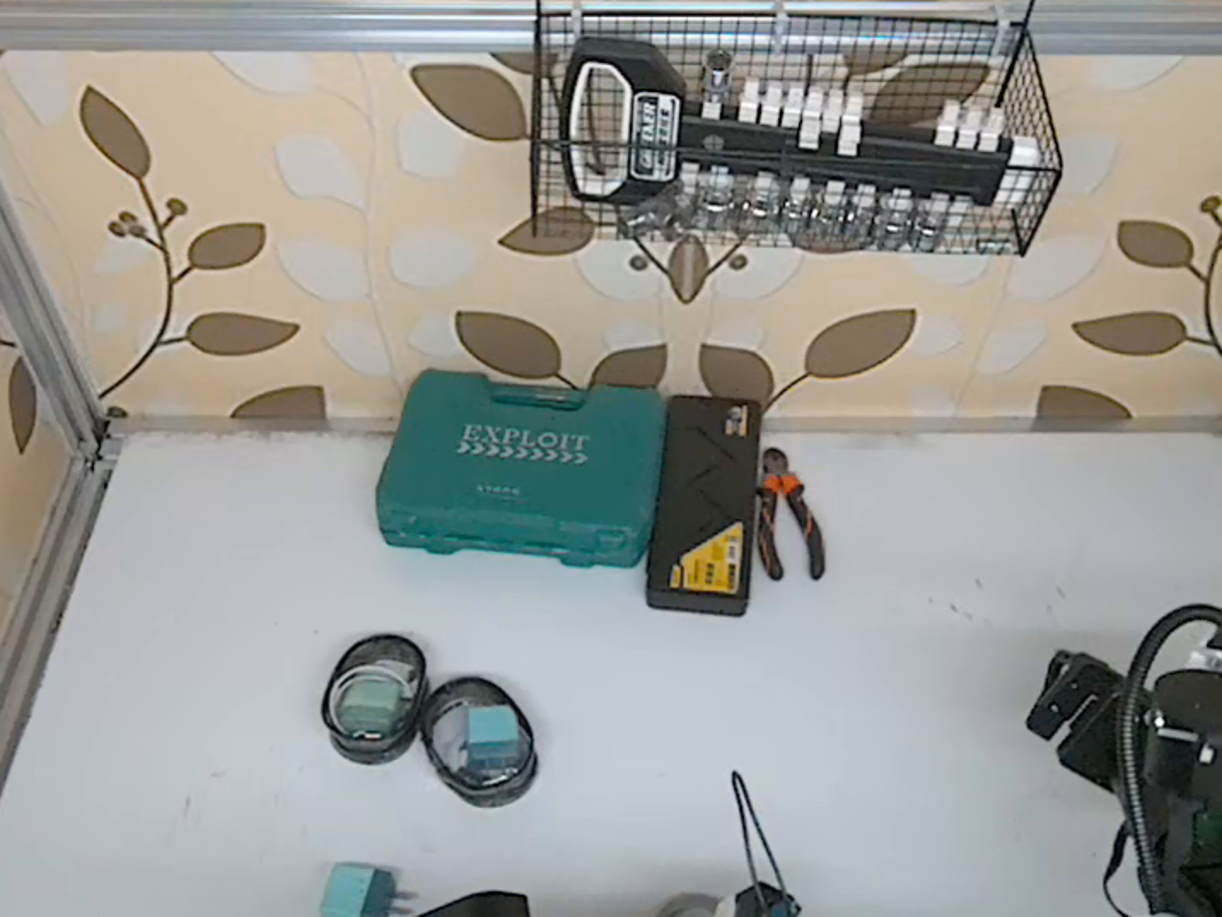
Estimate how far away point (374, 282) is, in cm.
113.8
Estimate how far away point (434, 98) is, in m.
1.001
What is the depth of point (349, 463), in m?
1.210
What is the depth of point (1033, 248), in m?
0.900
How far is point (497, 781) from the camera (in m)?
0.962
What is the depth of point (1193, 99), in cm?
99.0
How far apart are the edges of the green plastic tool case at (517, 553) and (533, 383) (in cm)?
19.6
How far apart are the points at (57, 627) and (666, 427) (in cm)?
57.5
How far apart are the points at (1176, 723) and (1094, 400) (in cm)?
63.7
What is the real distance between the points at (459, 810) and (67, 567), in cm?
45.2
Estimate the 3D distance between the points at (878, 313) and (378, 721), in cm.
57.6
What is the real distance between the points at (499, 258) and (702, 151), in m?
0.294
